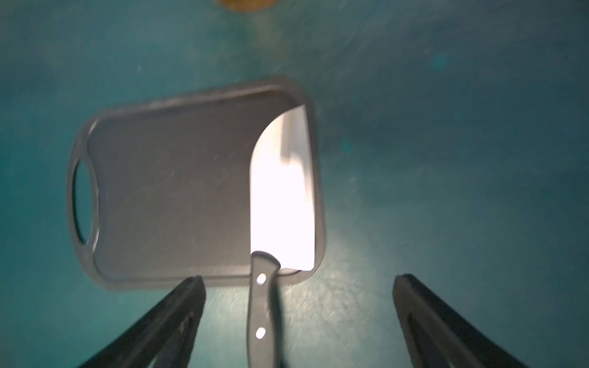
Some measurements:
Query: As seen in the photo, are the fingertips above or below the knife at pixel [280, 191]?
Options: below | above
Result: below
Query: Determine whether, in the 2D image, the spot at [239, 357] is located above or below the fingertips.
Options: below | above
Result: below
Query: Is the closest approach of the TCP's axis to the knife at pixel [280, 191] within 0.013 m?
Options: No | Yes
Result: No
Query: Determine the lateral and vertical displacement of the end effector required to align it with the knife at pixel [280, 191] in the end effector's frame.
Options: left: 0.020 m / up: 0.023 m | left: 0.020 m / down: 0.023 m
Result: left: 0.020 m / down: 0.023 m
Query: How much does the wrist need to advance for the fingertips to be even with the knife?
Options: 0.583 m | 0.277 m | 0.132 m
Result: 0.132 m
